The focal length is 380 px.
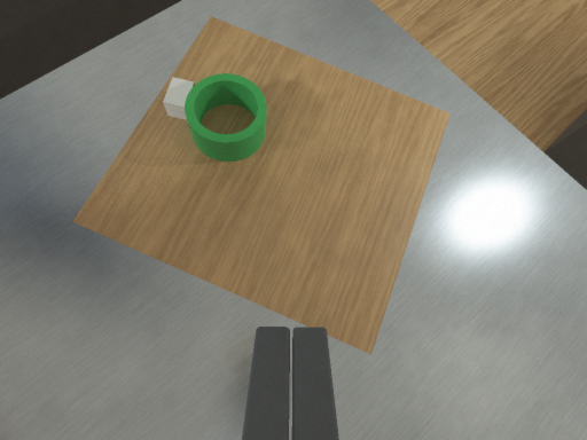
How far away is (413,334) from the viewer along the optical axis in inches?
17.36

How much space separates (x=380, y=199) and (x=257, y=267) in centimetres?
17.9

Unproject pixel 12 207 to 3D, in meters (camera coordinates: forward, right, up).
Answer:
(0.447, -0.328, 0.014)

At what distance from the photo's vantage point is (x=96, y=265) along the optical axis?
17.10 inches

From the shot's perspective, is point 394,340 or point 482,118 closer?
point 394,340

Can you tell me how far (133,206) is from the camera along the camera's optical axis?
460 millimetres

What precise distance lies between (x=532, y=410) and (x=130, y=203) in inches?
20.39

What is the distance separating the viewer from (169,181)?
0.474 metres

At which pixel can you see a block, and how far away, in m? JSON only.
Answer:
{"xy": [177, 97], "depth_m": 0.479}

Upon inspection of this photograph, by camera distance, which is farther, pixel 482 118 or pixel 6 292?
pixel 482 118

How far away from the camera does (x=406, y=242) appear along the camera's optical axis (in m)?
0.476

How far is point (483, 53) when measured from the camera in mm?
1570

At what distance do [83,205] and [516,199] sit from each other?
0.550 metres

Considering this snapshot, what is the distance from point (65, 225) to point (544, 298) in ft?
1.900

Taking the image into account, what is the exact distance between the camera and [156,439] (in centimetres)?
38.4

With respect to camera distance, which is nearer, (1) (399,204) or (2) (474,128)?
(1) (399,204)

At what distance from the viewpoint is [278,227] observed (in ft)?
1.535

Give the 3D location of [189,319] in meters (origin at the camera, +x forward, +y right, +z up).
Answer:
(0.424, -0.115, -0.110)
